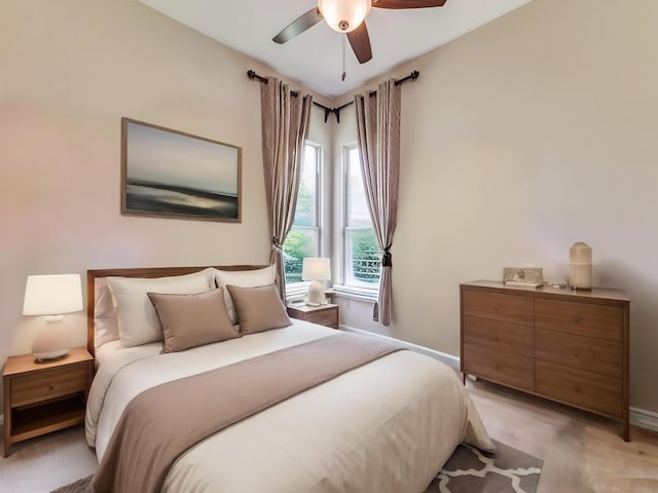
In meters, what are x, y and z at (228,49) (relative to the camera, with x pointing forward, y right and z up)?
(3.20, -1.03, 2.03)

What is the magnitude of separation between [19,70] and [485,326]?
3.91 m

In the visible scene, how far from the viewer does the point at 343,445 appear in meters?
1.12

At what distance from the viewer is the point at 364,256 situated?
13.6 ft

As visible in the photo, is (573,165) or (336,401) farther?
(573,165)

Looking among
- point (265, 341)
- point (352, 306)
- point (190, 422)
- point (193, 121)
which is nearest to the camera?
point (190, 422)

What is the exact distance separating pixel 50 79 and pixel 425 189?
10.9 feet

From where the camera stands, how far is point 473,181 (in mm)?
3037

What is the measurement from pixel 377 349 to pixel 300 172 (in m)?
2.49

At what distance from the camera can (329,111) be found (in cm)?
426

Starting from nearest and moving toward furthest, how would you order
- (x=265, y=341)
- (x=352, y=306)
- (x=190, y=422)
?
1. (x=190, y=422)
2. (x=265, y=341)
3. (x=352, y=306)

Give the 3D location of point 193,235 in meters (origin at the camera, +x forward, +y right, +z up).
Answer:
(2.96, -1.29, 0.10)

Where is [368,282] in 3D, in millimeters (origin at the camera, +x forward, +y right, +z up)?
(4125, 527, -486)

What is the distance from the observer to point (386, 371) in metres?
1.65

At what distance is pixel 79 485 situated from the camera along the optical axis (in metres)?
1.60

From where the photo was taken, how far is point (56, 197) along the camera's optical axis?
223 centimetres

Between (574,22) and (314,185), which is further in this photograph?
(314,185)

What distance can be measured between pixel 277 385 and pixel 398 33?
10.7 feet

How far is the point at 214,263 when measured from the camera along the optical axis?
10.2 feet

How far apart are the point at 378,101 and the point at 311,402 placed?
11.1ft

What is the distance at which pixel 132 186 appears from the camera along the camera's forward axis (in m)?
2.57

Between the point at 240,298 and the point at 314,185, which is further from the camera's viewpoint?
the point at 314,185

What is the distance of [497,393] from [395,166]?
2.46 meters
